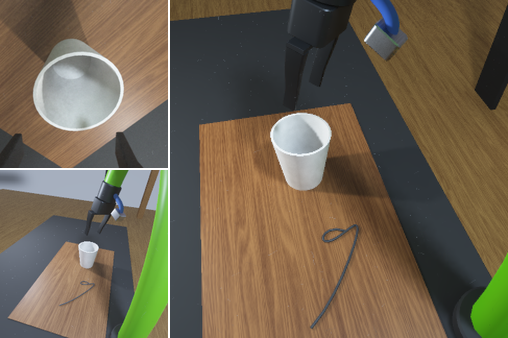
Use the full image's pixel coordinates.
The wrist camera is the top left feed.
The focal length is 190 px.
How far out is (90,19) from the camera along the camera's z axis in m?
0.248

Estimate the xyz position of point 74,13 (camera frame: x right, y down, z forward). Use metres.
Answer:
(-0.012, -0.089, 0.242)

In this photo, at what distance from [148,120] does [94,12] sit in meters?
0.213

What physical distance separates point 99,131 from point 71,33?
0.179 m

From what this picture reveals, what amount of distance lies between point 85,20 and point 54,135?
0.649ft

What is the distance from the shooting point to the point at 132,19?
10.05 inches

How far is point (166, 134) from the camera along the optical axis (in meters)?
0.368

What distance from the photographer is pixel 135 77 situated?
298 mm

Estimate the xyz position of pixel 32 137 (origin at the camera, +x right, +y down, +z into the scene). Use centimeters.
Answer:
(-8.8, 9.0, 32.3)

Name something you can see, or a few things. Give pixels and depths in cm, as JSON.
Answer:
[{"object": "cup", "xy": [77, 87], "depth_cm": 26.1}]

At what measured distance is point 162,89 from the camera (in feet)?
1.036

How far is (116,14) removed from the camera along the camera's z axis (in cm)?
25.0

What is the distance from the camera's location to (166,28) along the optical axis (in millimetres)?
268

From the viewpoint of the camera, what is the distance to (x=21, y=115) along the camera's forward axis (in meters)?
0.300

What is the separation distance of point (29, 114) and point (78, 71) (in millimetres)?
106
